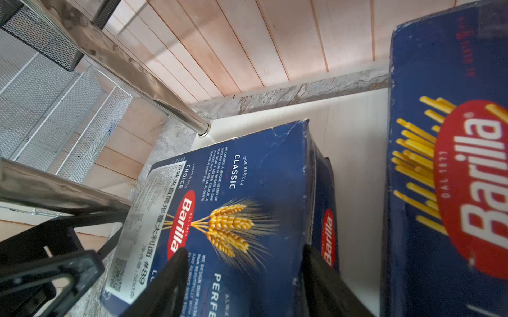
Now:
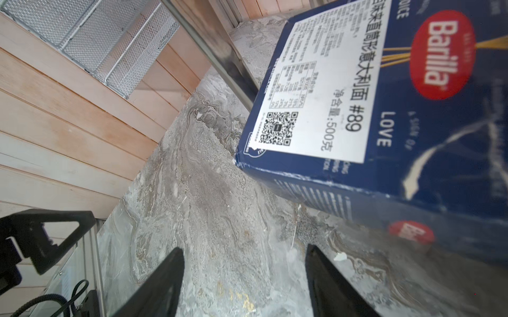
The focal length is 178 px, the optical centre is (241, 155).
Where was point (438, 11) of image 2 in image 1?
[190, 190]
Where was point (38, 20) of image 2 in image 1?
out of view
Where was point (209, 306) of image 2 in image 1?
out of view
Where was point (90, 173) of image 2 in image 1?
hidden
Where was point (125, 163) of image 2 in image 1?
hidden
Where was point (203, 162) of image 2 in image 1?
hidden
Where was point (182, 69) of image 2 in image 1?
[124, 161]
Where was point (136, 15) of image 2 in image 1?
[70, 133]
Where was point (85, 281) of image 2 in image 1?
out of view
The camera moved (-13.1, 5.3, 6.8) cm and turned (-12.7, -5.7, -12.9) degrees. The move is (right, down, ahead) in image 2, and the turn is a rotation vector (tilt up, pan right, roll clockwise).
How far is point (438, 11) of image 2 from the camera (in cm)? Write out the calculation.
Match in image 1: (190, 190)
Lens distortion: small, but non-square pixels can throw off triangulation
Depth ≈ 8.9 cm
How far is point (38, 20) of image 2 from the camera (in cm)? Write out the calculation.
Match in image 1: out of view, so can't triangulate
Depth ≈ 34.3 cm
